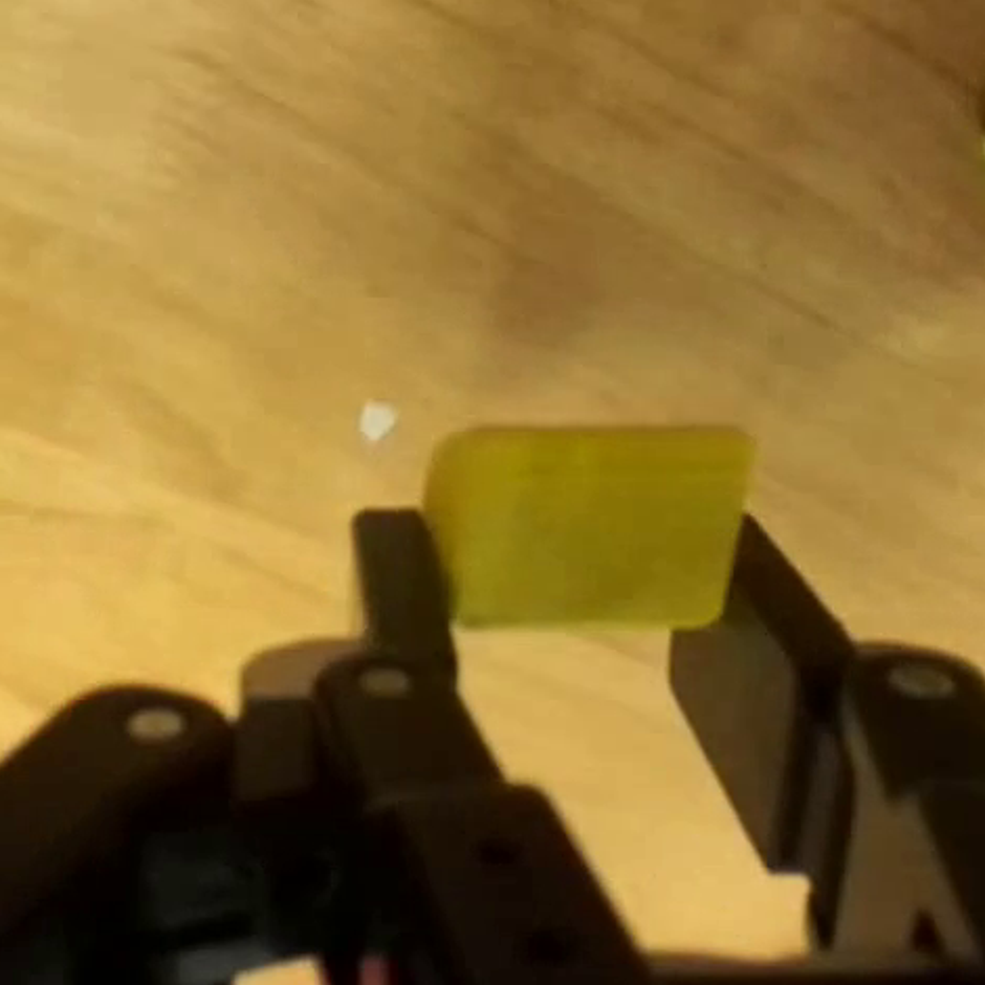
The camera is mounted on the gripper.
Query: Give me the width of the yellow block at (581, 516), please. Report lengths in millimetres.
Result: 20 mm
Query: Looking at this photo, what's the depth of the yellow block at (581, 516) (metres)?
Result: 0.151 m
